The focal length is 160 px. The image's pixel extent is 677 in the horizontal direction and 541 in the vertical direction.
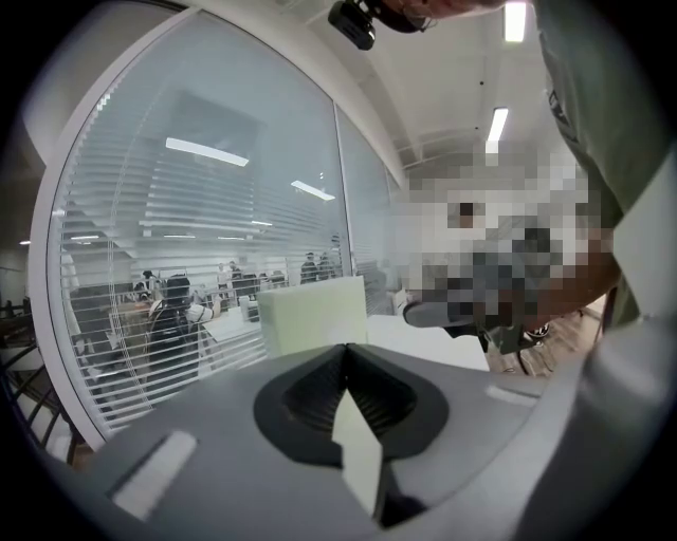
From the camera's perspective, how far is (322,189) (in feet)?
2.383

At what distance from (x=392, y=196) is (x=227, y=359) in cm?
208.6

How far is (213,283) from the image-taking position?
33.5cm

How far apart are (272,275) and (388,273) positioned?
109.1 cm

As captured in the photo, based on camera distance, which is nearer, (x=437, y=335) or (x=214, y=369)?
(x=214, y=369)

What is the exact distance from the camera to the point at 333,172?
815mm

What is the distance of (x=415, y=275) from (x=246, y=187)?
63.10 inches

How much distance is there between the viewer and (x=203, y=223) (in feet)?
1.052

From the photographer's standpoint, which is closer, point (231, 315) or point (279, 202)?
point (231, 315)

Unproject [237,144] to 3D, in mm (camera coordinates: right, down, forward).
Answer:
(-328, -386, 379)

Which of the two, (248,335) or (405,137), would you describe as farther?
(405,137)

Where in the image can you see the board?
(313, 316)

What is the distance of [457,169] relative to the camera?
241.7 cm

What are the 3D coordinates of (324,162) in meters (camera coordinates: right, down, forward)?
(-0.089, -0.545, 0.750)

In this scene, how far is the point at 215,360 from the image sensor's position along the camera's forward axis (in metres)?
0.304

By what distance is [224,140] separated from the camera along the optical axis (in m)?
0.342

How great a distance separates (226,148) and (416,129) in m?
2.942

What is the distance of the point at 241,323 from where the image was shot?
38.5cm
